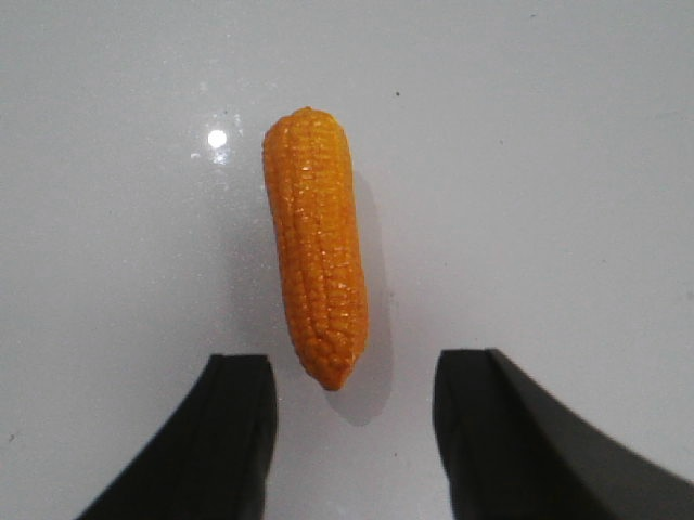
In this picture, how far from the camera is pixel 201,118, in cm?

31 cm

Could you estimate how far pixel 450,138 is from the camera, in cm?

29 cm

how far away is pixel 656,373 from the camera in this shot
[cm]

25 cm

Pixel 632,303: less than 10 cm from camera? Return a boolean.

false

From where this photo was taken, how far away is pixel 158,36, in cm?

33 cm

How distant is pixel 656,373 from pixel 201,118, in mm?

270 mm

